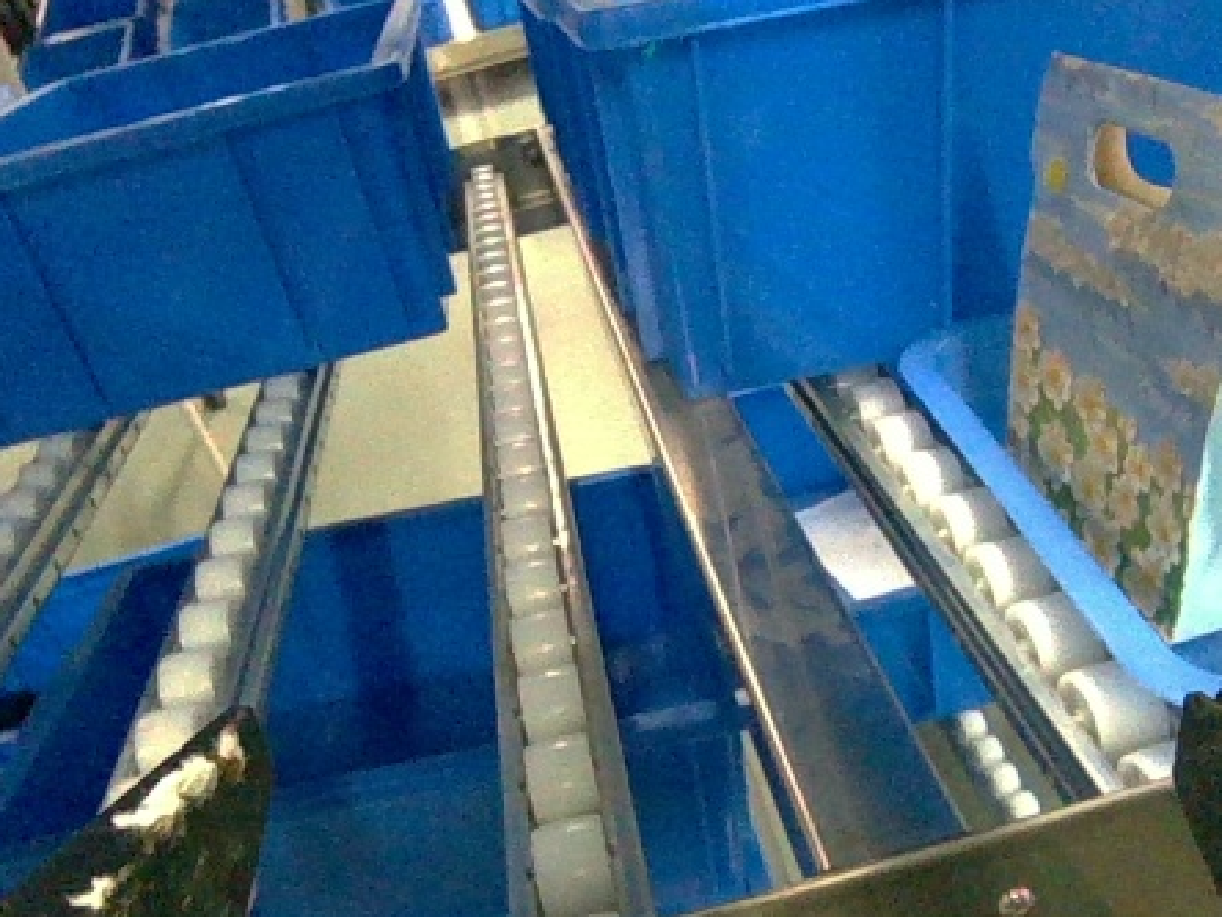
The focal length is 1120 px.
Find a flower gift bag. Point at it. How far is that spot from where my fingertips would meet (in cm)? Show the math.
Where the fingertips would meet: at (736, 748), depth ≈ 10.0 cm
Flower gift bag: at (1171, 425), depth ≈ 32.1 cm
Ahead = object depth − fingertip depth = 32.1 − 10.0 = 22.1 cm
Right of the fingertips ≈ 14.4 cm
Down from the fingertips ≈ -4.3 cm
Distance = √(ahead² + right² + down²) = √(22.1² + 14.4² + (-4.3)²) = 26.7 cm
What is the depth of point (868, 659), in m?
0.33
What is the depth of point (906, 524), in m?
0.45
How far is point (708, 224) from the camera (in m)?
0.46
